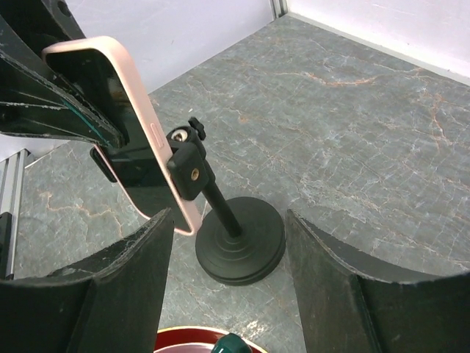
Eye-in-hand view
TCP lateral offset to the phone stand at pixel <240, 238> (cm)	1.0 right
